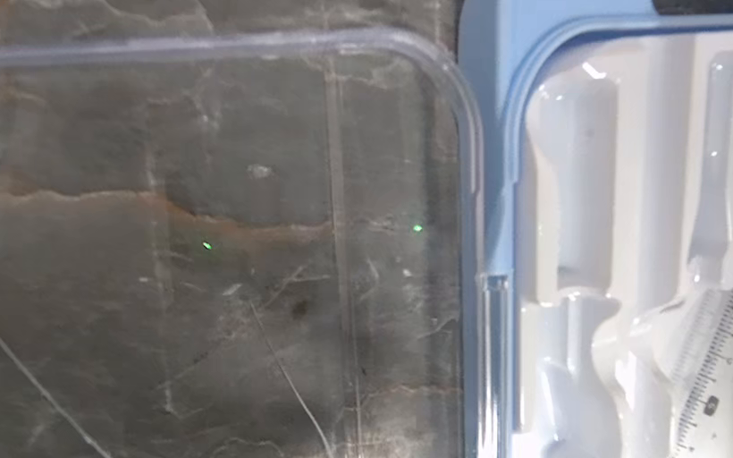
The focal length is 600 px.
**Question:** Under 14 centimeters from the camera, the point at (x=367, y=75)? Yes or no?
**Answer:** Yes.

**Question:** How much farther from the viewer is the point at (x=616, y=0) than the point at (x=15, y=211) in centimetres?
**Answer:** 2.5 centimeters.

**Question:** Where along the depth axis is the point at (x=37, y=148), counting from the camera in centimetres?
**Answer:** 8.9 centimeters.

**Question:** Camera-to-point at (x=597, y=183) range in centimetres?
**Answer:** 10.9 centimeters.

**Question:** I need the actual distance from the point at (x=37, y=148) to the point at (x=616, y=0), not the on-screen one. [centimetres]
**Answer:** 10.0 centimeters.

